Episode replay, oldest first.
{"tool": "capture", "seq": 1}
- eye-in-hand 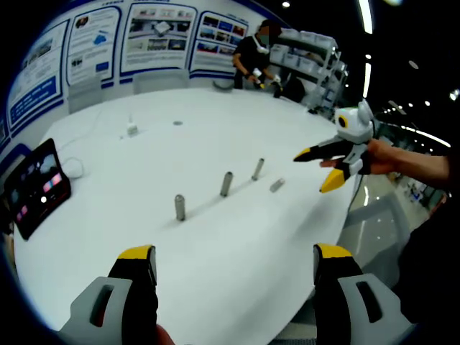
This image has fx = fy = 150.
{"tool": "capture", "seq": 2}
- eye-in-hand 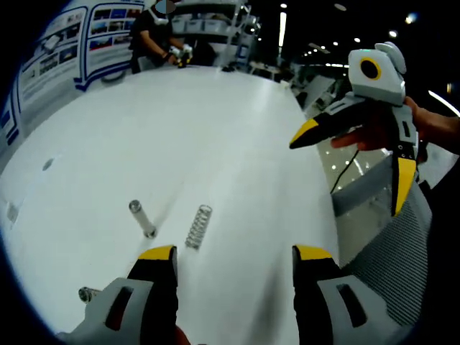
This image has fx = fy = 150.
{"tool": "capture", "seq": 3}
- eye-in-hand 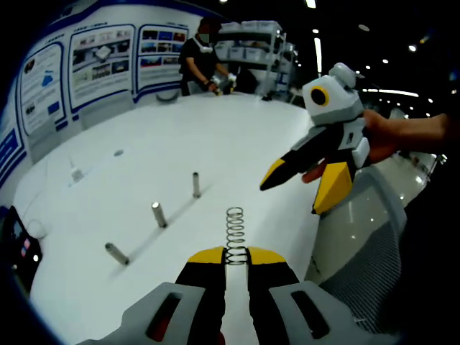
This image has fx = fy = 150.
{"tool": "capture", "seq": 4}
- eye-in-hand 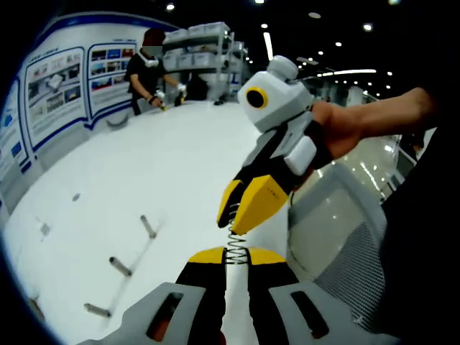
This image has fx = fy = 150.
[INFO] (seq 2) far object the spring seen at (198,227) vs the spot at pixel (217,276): spring seen at (198,227)
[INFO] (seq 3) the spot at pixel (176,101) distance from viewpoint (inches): 40
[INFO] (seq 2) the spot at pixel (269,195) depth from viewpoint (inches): 9
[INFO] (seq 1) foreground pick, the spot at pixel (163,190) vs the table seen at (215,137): spot at pixel (163,190)
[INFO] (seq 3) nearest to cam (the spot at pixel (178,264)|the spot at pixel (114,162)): spot at pixel (178,264)
